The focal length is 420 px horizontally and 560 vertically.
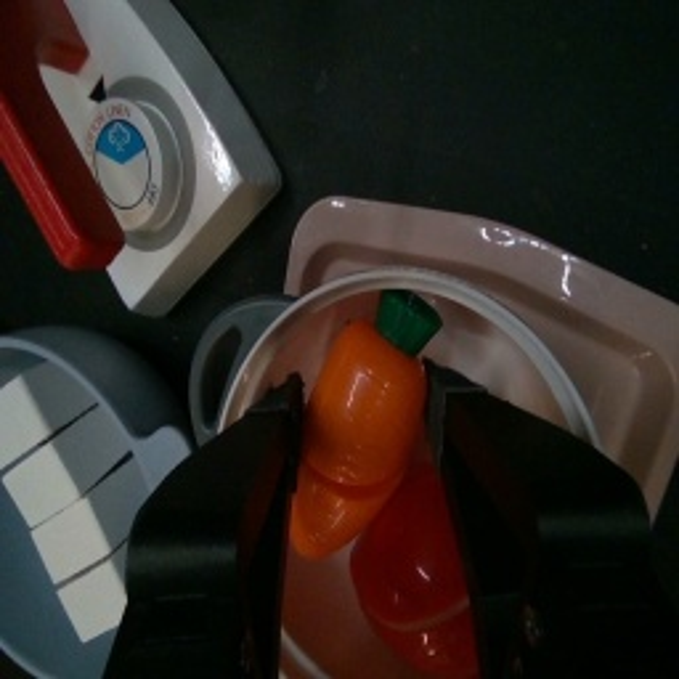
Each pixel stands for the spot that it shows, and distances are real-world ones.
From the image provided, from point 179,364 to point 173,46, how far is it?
0.109 meters

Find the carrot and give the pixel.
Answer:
(354,438)

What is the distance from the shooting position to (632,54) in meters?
0.142

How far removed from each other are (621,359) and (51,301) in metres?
0.276

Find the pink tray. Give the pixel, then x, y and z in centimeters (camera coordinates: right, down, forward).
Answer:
[571, 319], at (8.6, -0.5, 15.5)

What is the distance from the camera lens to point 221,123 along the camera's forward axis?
15.9 centimetres

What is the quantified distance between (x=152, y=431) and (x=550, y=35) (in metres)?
0.183

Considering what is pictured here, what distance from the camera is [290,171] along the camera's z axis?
17.9 cm

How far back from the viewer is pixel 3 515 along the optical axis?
8.21 inches

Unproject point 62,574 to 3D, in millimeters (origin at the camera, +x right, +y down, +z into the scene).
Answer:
(-124, 79, 182)

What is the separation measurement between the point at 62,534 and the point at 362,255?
6.19 inches

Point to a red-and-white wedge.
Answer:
(120, 160)

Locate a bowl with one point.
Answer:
(245, 372)

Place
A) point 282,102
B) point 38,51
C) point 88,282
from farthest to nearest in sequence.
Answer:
point 88,282 > point 282,102 > point 38,51

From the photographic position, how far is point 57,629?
7.89 inches

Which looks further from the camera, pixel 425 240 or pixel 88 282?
pixel 88 282

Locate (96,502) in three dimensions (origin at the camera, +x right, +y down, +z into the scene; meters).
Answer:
(-0.105, 0.053, 0.177)

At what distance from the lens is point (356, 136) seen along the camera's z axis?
17.0 centimetres

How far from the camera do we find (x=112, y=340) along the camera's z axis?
0.184 metres

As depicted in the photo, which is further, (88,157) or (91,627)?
(91,627)

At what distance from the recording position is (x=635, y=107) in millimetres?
144
